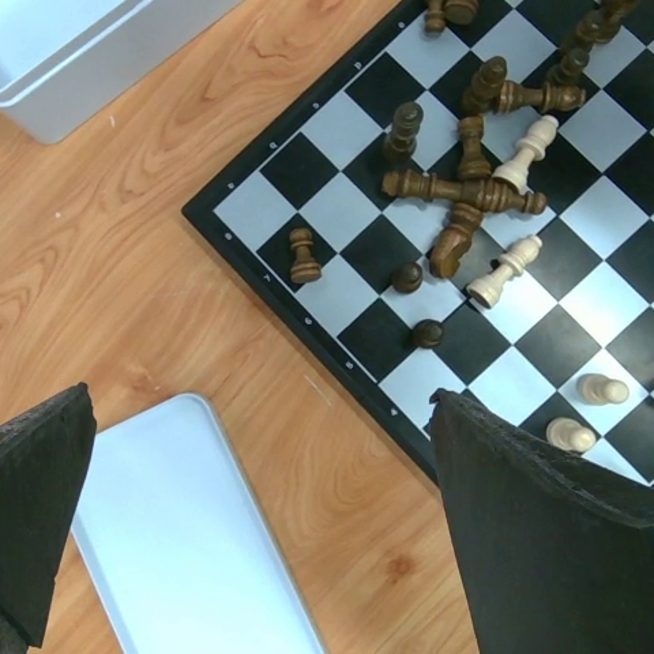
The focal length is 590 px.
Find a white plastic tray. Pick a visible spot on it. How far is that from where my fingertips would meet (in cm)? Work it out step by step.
Where the fingertips would meet: at (261, 402), depth ≈ 14.9 cm
White plastic tray: at (169, 527), depth ≈ 32.9 cm
Forward = object depth - fingertip depth = 32.9 - 14.9 = 18.0 cm
Right of the fingertips ≈ -5.3 cm
Down from the fingertips ≈ 9.2 cm
Straight-line distance = √(forward² + right² + down²) = √(18.0² + (-5.3)² + 9.2²) = 20.9 cm
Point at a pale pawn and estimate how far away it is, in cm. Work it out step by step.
Location: (487, 286)
Edge pixels: (476, 300), (539, 237)
Apparent size = √((539 - 476)² + (300 - 237)²) = 89 px
True size ≈ 4.5 cm
Distance from the camera = focal length · true size / apparent size = 590 · 4.5 / 89 = 29.8 cm
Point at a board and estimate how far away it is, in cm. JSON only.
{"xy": [623, 309], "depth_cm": 29.6}
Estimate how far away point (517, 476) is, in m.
0.100
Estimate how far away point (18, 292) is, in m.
0.350
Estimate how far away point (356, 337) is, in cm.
31.1
